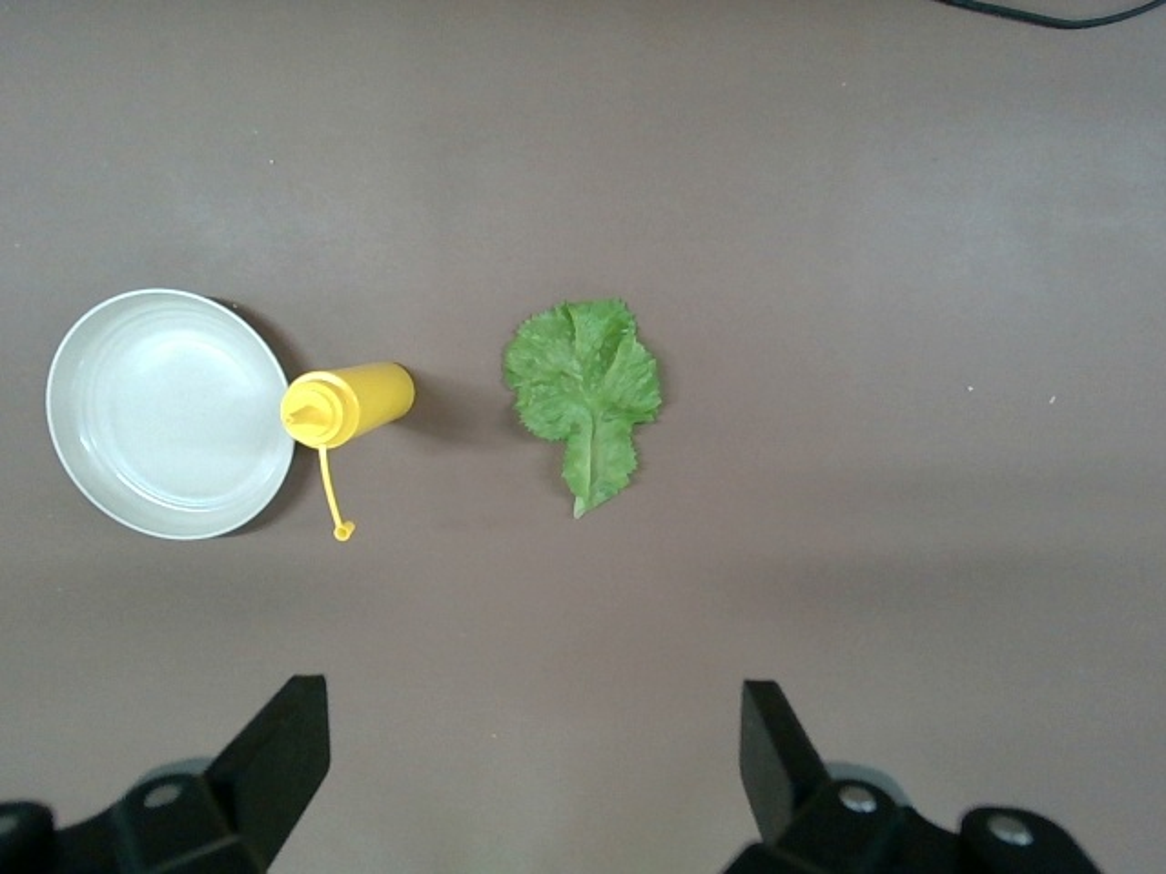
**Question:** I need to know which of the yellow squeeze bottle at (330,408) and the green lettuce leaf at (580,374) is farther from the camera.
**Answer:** the green lettuce leaf

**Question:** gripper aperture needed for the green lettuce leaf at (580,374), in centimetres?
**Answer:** about 10.7cm

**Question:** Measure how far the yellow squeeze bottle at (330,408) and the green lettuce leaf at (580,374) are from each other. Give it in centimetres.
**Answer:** about 19.6cm

